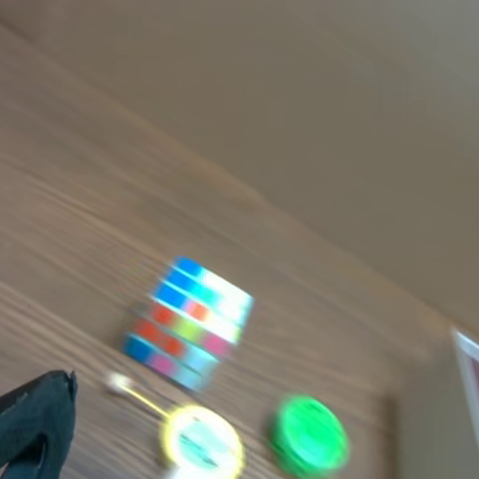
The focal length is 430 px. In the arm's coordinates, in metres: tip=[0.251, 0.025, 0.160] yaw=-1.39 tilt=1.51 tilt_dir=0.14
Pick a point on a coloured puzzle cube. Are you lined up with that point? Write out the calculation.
Coloured puzzle cube: pixel (189, 326)
Where the gripper would land, going straight down: below the picture
Offset right in the picture ≈ 0.004 m
Offset up in the picture ≈ 0.144 m
Picture right, in the arm's axes = (cos(yaw), sin(yaw)) = (cos(-1.39), sin(-1.39)) = (0.180, -0.984)
Picture up, in the arm's axes = (-sin(yaw), cos(yaw)) = (0.984, 0.180)
Move = offset right × picture right + offset up × picture up = 0.004 × (0.180, -0.984) + 0.144 × (0.984, 0.180) = (0.142, 0.022) m
Goal = tip + move = (0.251, 0.025) + (0.142, 0.022) = (0.393, 0.047) m
Length of the move = √(0.142² + 0.022²) = 0.144 m
Lined up (within 0.02 m)? 0.144 ≥ 0.02, so no
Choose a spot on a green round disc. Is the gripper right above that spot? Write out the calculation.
Green round disc: pixel (308, 438)
Where the gripper would land, going straight down: below the picture
Offset right in the picture ≈ 0.112 m
Offset up in the picture ≈ 0.123 m
Picture right, in the arm's axes = (cos(yaw), sin(yaw)) = (cos(-1.39), sin(-1.39)) = (0.180, -0.984)
Picture up, in the arm's axes = (-sin(yaw), cos(yaw)) = (0.984, 0.180)
Move = offset right × picture right + offset up × picture up = 0.112 × (0.180, -0.984) + 0.123 × (0.984, 0.180) = (0.141, -0.088) m
Goal = tip + move = (0.251, 0.025) + (0.141, -0.088) = (0.392, -0.063) m
Length of the move = √(0.141² + (-0.088)²) = 0.166 m
Lined up (within 0.02 m)? 0.166 ≥ 0.02, so no
